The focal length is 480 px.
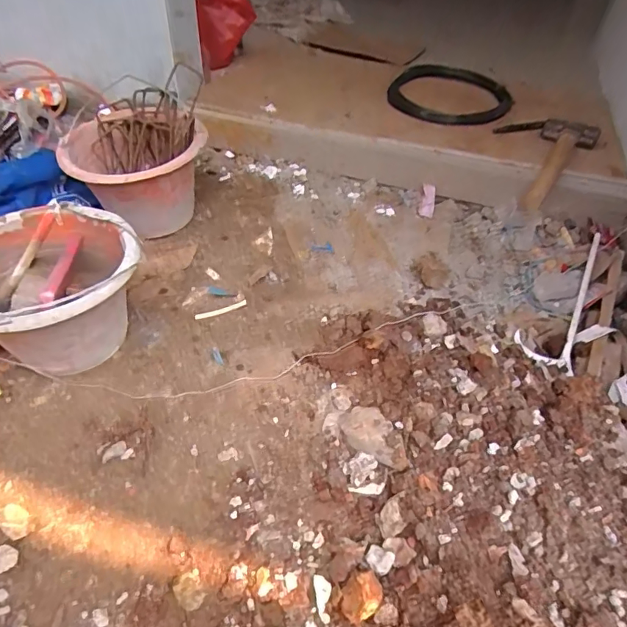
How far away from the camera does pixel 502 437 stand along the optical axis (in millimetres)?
580

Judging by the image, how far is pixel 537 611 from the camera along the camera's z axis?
415 millimetres

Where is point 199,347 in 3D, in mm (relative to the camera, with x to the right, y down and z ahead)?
(-183, 54, 774)

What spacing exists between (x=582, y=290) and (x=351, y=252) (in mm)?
418

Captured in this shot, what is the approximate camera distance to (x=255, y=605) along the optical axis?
1.634 feet

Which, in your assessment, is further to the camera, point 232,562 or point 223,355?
point 223,355

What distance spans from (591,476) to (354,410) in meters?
0.280

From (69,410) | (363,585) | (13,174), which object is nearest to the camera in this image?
(363,585)

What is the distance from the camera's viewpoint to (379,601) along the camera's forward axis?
0.478 m

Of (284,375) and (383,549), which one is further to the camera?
(284,375)

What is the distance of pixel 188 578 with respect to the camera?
50.1 cm

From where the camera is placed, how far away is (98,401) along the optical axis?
677 millimetres

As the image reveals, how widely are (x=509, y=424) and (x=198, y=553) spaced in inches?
15.64

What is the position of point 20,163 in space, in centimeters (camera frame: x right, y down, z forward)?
(-54.2, -27.8, 89.1)

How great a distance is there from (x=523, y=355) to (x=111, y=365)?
62.1cm

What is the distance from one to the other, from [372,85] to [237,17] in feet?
1.281

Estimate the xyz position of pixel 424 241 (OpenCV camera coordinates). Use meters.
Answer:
(0.212, -0.137, 0.915)

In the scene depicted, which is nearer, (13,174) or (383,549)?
(383,549)

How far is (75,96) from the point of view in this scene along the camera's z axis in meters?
1.093

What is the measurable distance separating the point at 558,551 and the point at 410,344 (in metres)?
0.345

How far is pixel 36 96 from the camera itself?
1065mm

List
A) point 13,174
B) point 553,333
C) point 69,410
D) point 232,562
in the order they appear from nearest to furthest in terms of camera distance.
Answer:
point 232,562 → point 69,410 → point 553,333 → point 13,174

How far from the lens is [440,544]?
0.493m
